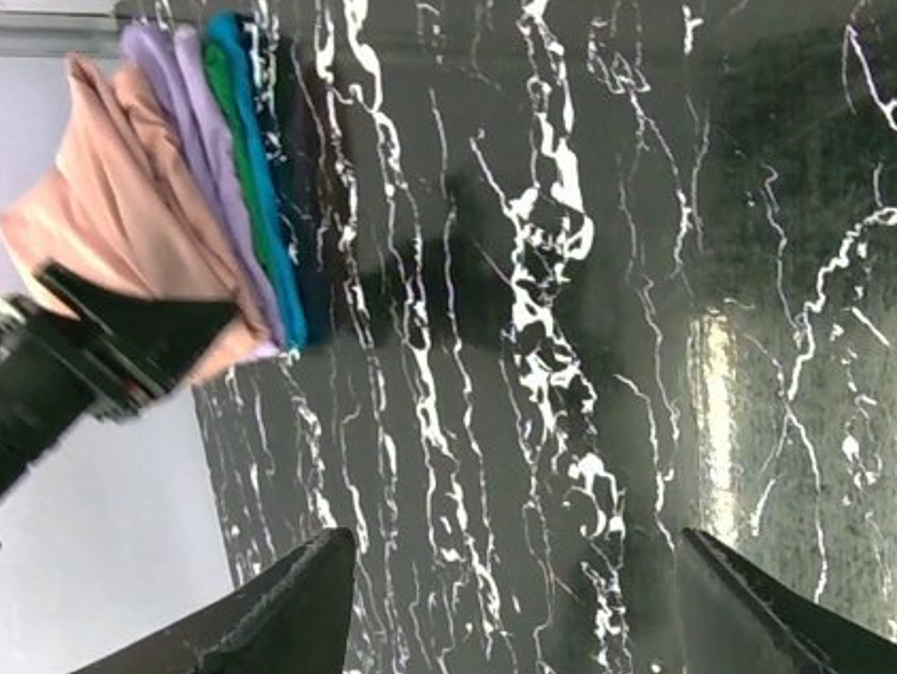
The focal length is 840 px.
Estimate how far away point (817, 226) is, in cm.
28.6
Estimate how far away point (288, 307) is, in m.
0.566
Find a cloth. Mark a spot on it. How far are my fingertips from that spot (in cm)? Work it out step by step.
Where the fingertips would meet: pixel (510, 543), depth ≈ 14.9 cm
Cloth: pixel (117, 213), depth ≈ 53.0 cm
Ahead = object depth − fingertip depth = 53.0 − 14.9 = 38.1 cm
Right of the fingertips ≈ -25.7 cm
Down from the fingertips ≈ -16.1 cm
Total distance = √(ahead² + right² + down²) = √(38.1² + (-25.7)² + (-16.1)²) = 48.7 cm
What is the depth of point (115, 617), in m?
0.823
